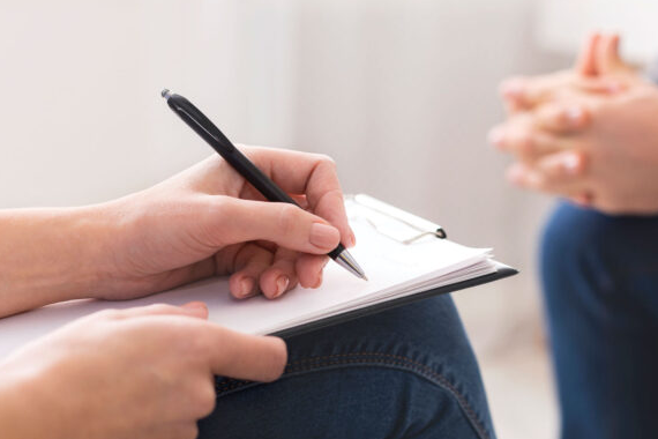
Question: is the pen clip further away than 100 centimetres from cam
Answer: no

Question: Camera-wise, pixel x=259, y=396 or pixel x=118, y=385, which is closer?
Answer: pixel x=118, y=385

Question: Who's closer to the camera, pixel x=133, y=336 or the black pen?
Answer: pixel x=133, y=336

